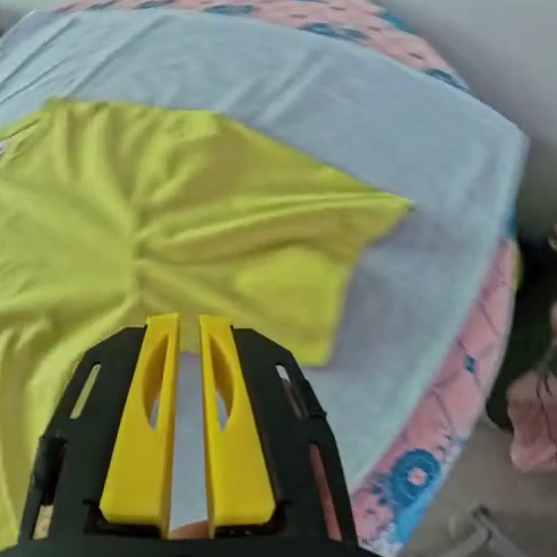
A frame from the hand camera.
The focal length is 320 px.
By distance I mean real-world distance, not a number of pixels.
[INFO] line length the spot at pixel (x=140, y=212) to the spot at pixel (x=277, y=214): 5.7 inches.
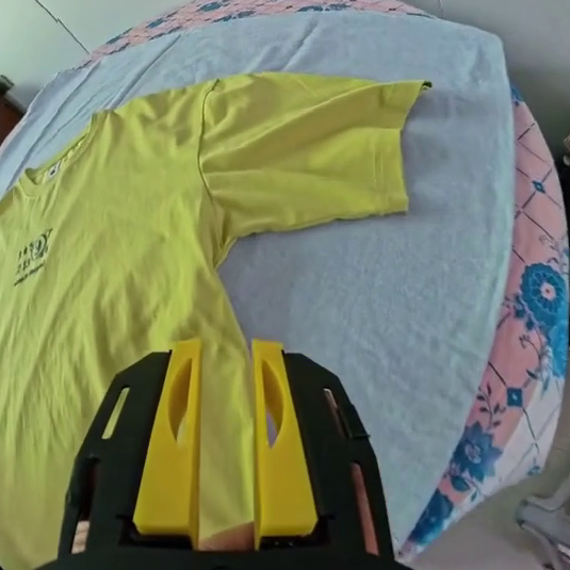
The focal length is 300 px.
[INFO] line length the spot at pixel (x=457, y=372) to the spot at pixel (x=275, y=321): 5.9 inches.
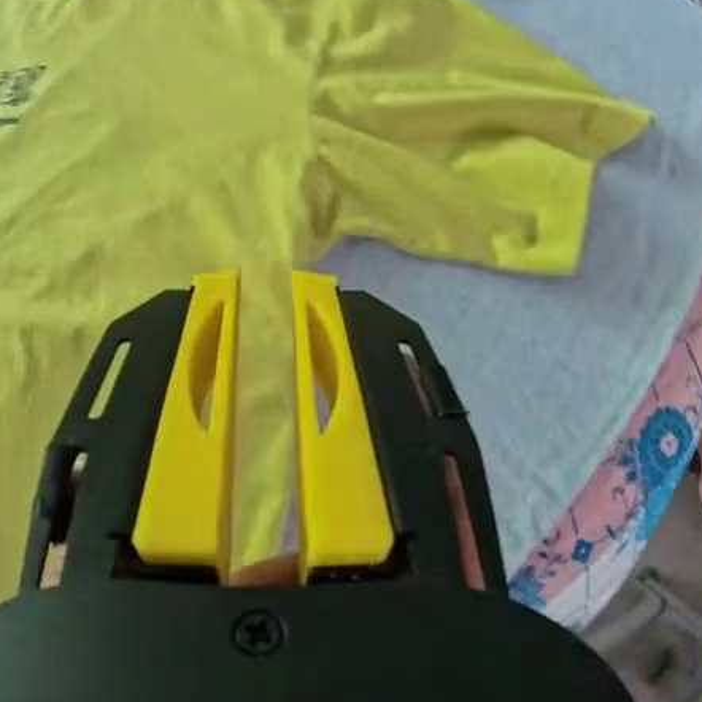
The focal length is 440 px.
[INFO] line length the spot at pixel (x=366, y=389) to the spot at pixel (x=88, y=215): 11.4 inches.
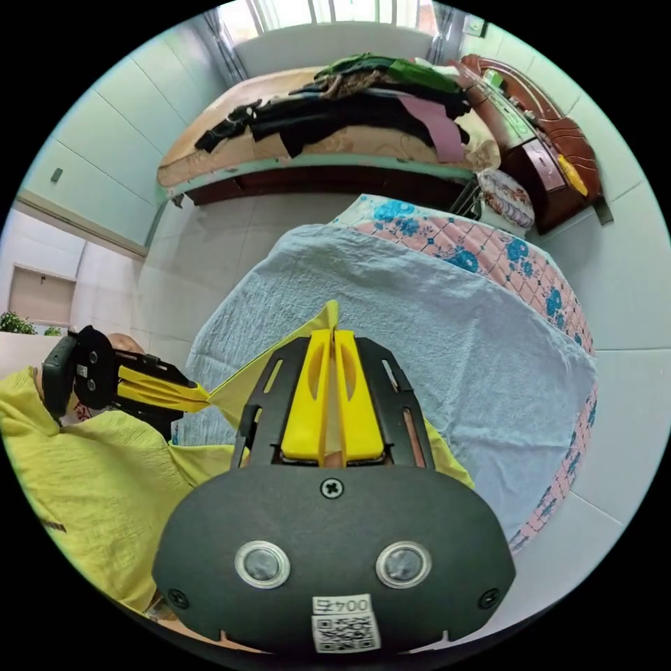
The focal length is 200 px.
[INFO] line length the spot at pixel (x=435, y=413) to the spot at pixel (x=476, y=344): 5.3 inches.
